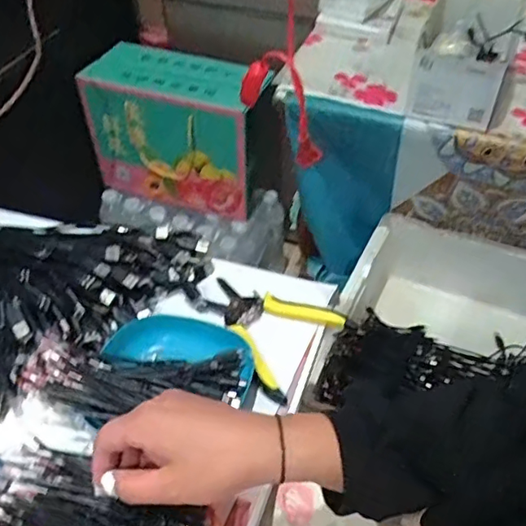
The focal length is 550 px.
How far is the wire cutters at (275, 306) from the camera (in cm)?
56.4
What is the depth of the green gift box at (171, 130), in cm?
108.2
